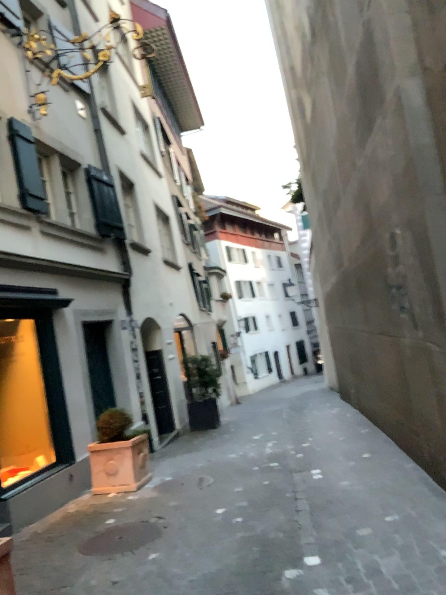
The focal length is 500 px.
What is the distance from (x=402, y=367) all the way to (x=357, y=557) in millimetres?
1975

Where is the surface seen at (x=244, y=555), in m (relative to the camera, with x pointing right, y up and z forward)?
(0.15, -1.75, 3.30)

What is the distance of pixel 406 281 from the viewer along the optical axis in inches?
149

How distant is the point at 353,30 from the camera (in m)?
4.24

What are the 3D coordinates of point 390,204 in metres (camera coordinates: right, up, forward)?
(1.29, 0.66, 3.81)

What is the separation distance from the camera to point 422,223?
3117mm

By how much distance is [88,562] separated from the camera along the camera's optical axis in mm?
3607

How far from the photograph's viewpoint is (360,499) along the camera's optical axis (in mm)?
3988

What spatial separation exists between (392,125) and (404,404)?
2.53 metres

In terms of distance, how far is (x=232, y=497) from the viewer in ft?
15.2

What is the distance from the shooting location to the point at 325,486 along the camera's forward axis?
4.53 metres

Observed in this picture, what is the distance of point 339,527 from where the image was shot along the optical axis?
11.5 ft

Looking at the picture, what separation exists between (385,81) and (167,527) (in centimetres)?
379

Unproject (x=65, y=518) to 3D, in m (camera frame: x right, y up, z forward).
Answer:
(-1.54, -2.22, 4.88)

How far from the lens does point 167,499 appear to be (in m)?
4.95
